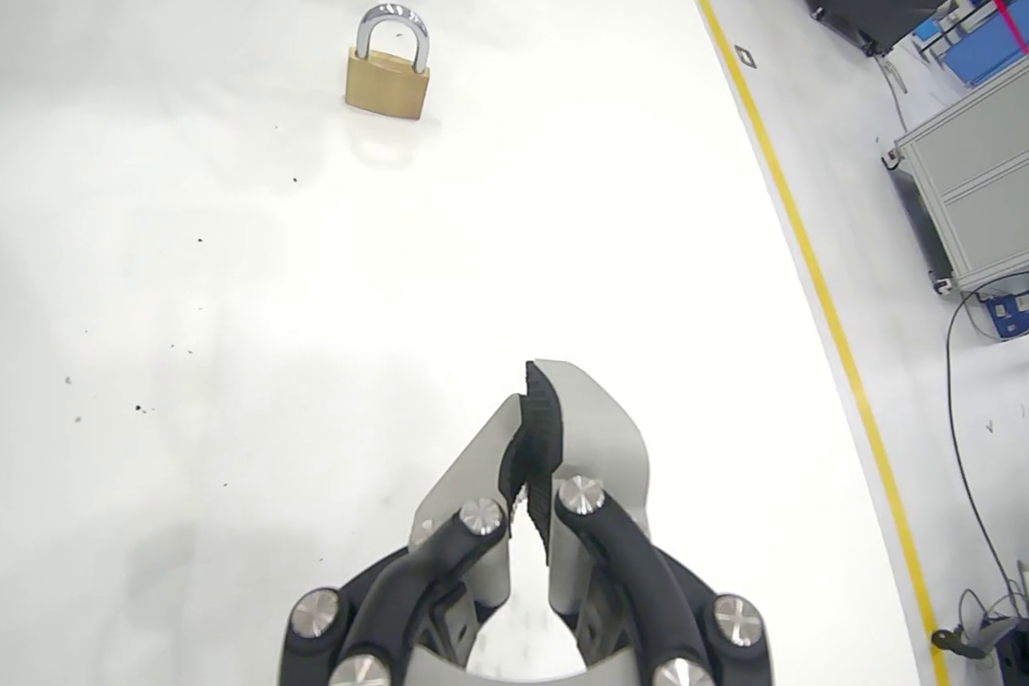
the brass padlock near (390, 85) width across:
45mm.
distance from the silver shackle near (387, 11) to the brass padlock near (390, 85):
37mm.
lens-to-silver shackle near (387, 11) distance:
223mm.
